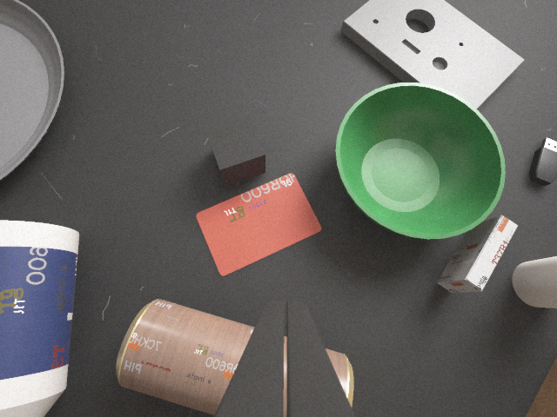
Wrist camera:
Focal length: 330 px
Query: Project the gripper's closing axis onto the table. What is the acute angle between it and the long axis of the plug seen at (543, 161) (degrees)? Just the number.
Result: 65
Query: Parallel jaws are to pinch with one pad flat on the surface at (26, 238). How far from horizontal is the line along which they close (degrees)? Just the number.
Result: 49
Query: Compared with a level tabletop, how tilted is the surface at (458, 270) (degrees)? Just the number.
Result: 90
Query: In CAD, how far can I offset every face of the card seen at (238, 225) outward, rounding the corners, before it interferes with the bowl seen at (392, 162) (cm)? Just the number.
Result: 3
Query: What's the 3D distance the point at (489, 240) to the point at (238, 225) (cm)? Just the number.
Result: 18
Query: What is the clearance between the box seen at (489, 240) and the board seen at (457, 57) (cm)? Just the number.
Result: 9
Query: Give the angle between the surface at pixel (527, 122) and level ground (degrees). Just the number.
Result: 0
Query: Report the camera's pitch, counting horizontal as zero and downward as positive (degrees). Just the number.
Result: 74
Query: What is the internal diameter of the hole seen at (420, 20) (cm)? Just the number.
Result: 3
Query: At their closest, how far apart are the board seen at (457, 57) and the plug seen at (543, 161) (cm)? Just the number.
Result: 6
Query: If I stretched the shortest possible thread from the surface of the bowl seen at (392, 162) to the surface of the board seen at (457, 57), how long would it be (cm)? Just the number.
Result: 2
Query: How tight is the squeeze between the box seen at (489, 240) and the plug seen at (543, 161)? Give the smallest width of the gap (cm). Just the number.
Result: 7
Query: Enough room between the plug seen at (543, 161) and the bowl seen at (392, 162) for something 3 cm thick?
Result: Yes.
